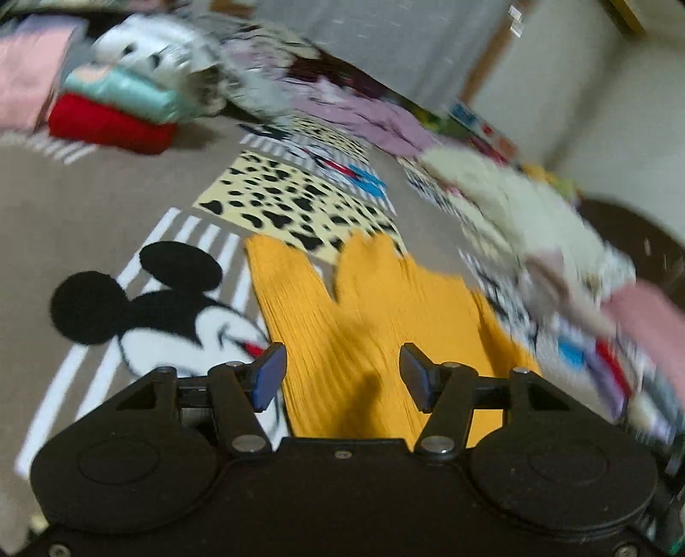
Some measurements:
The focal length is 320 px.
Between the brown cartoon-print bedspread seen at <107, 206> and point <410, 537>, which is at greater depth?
The brown cartoon-print bedspread seen at <107, 206> is the more distant one.
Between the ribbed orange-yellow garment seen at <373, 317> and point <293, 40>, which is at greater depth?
Point <293, 40> is the more distant one.
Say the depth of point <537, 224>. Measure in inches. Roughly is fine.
Roughly 36 in.
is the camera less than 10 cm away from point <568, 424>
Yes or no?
yes
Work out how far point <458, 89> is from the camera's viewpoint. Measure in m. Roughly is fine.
Somewhere near 1.43 m.
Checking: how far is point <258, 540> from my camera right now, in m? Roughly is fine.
0.04 m or so.
